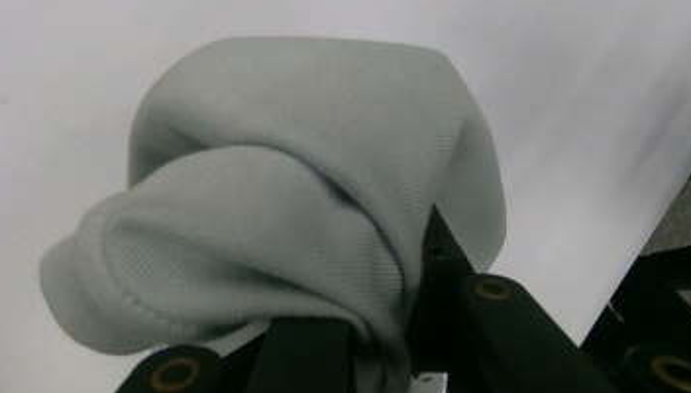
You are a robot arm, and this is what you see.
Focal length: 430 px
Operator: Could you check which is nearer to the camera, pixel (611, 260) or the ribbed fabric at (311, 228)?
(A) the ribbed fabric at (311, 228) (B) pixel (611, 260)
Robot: A
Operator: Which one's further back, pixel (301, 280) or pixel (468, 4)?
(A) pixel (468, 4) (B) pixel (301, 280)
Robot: A
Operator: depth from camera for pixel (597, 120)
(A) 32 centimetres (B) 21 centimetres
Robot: A
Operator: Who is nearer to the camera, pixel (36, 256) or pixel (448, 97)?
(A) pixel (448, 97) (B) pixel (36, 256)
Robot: A
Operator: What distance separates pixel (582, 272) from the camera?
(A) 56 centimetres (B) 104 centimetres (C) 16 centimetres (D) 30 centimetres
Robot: D
